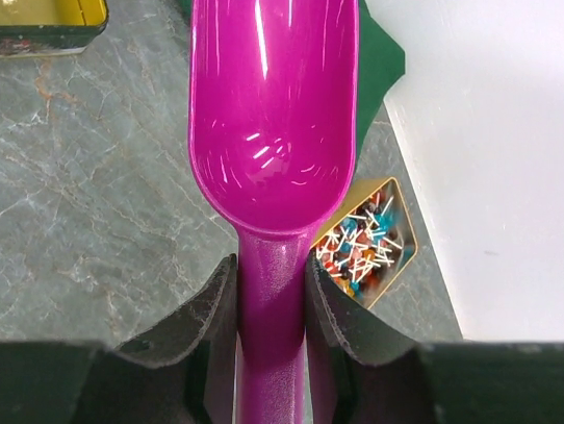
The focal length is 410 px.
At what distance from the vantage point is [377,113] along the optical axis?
1.885ft

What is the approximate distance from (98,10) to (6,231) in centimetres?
17.1

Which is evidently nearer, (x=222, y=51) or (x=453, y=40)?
(x=222, y=51)

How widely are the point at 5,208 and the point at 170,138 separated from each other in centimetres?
14.2

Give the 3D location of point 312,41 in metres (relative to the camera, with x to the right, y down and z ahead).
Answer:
(0.011, -0.059, 0.140)

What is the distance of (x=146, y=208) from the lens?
353mm

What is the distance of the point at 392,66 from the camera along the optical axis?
53.6 cm

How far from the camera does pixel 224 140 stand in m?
0.140

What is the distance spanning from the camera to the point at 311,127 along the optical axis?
5.60 inches

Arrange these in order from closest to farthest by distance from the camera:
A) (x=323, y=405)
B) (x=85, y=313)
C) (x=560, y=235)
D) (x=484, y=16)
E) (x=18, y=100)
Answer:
1. (x=323, y=405)
2. (x=18, y=100)
3. (x=85, y=313)
4. (x=484, y=16)
5. (x=560, y=235)

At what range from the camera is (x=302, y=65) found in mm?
141

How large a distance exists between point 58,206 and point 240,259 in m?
0.236

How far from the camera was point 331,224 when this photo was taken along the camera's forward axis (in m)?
0.445

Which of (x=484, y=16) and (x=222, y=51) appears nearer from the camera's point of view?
(x=222, y=51)

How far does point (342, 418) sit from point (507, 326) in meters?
0.725

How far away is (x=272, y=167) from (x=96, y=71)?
0.843 ft

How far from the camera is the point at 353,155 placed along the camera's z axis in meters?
0.141

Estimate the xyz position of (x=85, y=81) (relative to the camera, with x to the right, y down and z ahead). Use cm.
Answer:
(-15.7, -10.4, 32.2)

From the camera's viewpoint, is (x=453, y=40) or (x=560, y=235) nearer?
(x=453, y=40)

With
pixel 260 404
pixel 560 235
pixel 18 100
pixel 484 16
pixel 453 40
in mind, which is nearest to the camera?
pixel 260 404

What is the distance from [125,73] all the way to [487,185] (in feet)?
1.585

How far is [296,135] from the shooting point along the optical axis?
0.142 meters

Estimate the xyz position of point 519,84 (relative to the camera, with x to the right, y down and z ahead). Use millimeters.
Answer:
(279, -149, 475)
